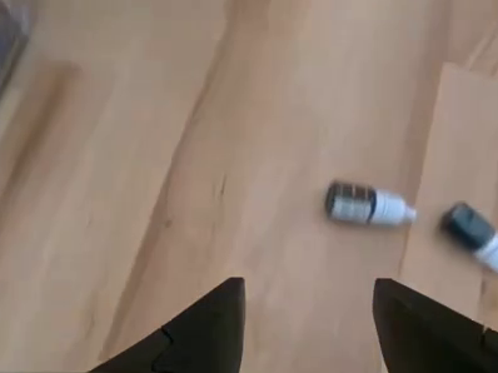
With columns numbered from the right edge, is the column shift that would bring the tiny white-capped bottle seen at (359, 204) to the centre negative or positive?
positive
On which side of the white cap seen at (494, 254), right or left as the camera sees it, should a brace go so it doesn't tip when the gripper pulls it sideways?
left
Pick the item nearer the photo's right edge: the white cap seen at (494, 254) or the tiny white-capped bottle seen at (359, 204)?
the white cap
